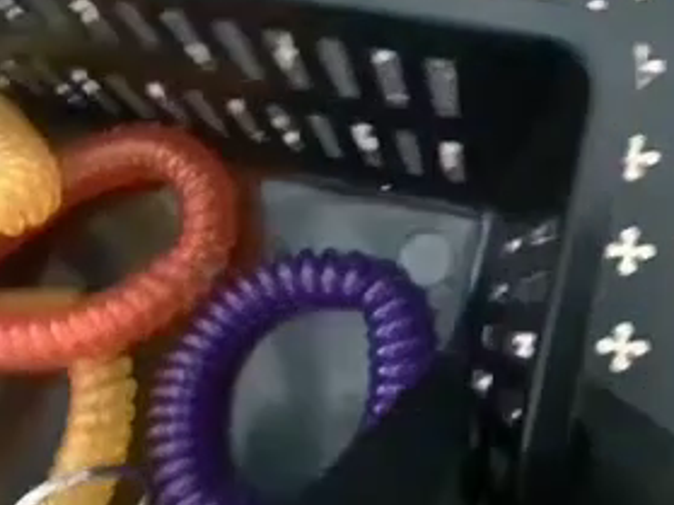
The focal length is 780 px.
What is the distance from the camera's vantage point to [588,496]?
7.6 cm

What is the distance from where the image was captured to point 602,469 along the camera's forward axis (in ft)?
0.24

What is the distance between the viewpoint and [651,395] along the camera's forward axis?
0.460ft

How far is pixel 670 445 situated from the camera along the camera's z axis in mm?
74

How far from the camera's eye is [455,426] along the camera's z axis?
0.265 feet
